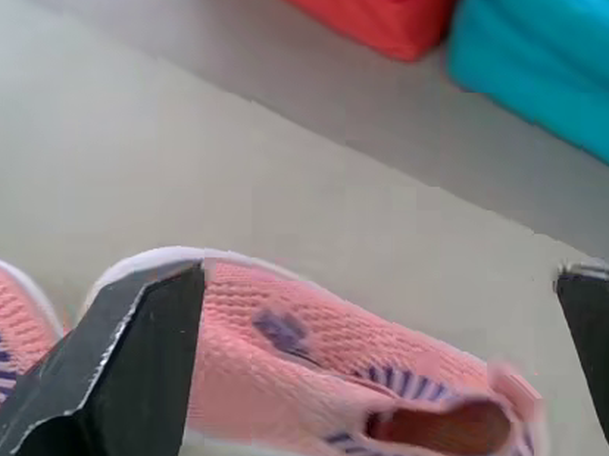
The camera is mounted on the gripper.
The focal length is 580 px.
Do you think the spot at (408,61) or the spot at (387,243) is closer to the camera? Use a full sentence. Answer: Of the spot at (408,61) and the spot at (387,243), the lower depth value goes to the spot at (387,243).
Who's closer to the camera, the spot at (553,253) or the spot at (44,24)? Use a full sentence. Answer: Measured from the camera, the closer of the spot at (553,253) and the spot at (44,24) is the spot at (553,253).
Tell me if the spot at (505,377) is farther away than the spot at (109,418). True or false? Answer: True
